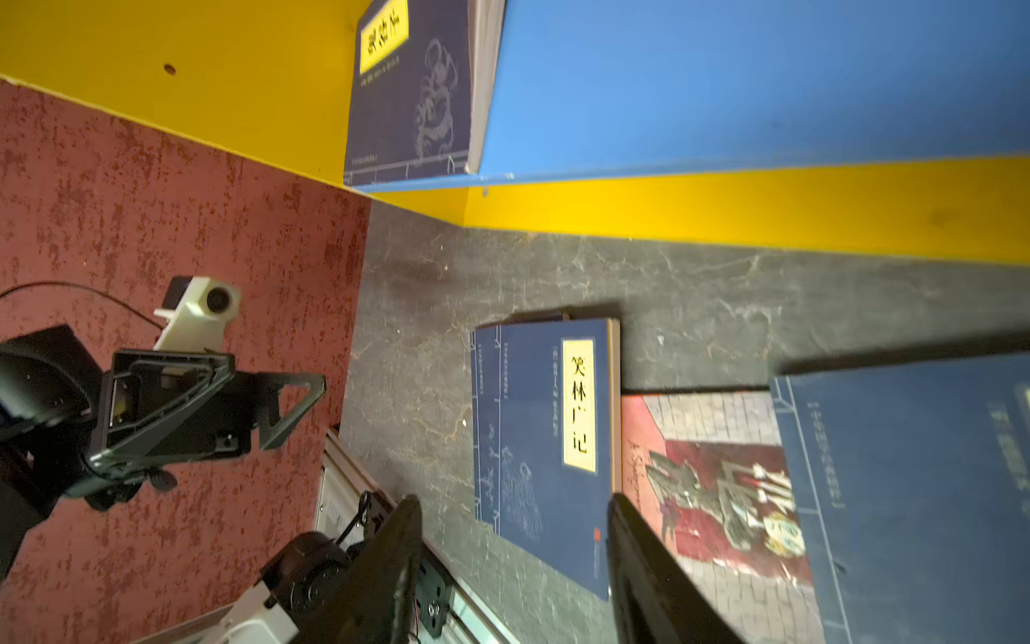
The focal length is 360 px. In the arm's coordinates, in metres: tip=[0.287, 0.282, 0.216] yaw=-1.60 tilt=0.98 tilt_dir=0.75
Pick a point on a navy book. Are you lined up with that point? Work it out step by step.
Navy book: pixel (545, 367)
Where the gripper would land if lowered vertically: (727, 434)
Offset right in the image ≈ -0.132 m
Offset up in the image ≈ 0.040 m
Image right, in the arm's axes = (cos(yaw), sin(yaw)) = (cos(-1.60), sin(-1.60)) = (-0.029, -1.000)
Image up, in the arm's axes = (-sin(yaw), cos(yaw)) = (1.000, -0.029)
Move = offset right · image right + offset up · image up = -0.132 · (-0.029, -1.000) + 0.040 · (1.000, -0.029) = (0.044, 0.131) m
Target = tip + move = (0.287, 0.282) + (0.044, 0.131) = (0.331, 0.413) m
Distance to move = √(0.044² + 0.131²) = 0.138 m
Lined up (within 0.02 m)? 0.138 ≥ 0.02, so no
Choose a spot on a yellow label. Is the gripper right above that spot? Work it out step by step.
Yellow label: pixel (577, 350)
Where the gripper would land if lowered vertically: (727, 434)
Offset right in the image ≈ -0.097 m
Offset up in the image ≈ 0.053 m
Image right, in the arm's axes = (cos(yaw), sin(yaw)) = (cos(-1.60), sin(-1.60)) = (-0.029, -1.000)
Image up, in the arm's axes = (-sin(yaw), cos(yaw)) = (1.000, -0.029)
Move = offset right · image right + offset up · image up = -0.097 · (-0.029, -1.000) + 0.053 · (1.000, -0.029) = (0.056, 0.095) m
Target = tip + move = (0.287, 0.282) + (0.056, 0.095) = (0.343, 0.377) m
Distance to move = √(0.056² + 0.095²) = 0.110 m
Lined up (within 0.02 m)? 0.110 ≥ 0.02, so no
